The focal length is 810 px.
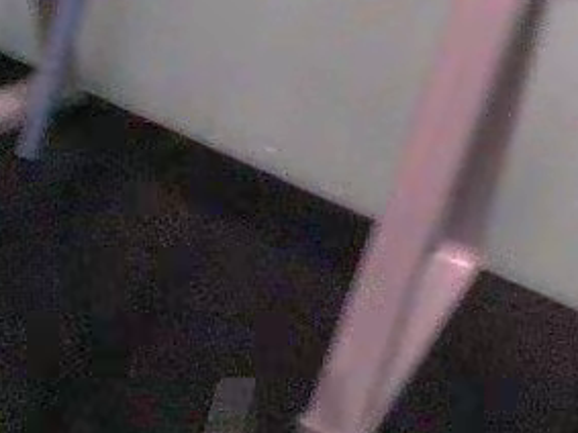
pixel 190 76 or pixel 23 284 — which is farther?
pixel 190 76

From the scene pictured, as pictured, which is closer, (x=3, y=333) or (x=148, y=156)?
(x=3, y=333)

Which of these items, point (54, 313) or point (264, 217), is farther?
point (264, 217)

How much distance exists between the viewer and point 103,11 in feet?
1.724

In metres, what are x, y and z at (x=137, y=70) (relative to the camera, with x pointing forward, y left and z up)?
(0.531, 0.097, 0.096)

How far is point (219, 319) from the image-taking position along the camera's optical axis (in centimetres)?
38.8

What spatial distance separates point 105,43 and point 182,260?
7.44 inches

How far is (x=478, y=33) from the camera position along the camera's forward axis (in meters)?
0.267

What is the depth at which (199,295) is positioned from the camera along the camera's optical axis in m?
0.400

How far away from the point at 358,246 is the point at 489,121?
4.55 inches

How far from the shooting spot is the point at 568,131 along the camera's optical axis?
0.406 meters

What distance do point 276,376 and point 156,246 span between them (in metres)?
0.105

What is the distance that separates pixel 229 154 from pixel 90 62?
0.376 ft

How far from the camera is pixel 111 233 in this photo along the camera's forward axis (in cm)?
42.9

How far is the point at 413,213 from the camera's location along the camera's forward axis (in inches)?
11.55

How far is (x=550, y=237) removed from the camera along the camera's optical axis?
0.434 m

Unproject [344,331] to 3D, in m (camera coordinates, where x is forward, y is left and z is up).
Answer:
(0.317, -0.022, -0.044)

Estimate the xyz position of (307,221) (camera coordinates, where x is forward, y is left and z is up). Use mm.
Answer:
(468, -11, -2)

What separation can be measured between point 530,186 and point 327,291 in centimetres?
12.4

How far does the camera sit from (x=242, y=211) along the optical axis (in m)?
0.467

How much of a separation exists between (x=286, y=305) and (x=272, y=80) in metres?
0.150

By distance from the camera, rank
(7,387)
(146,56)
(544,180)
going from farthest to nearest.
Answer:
(146,56), (544,180), (7,387)

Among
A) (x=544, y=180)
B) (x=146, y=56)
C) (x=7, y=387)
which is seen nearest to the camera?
(x=7, y=387)
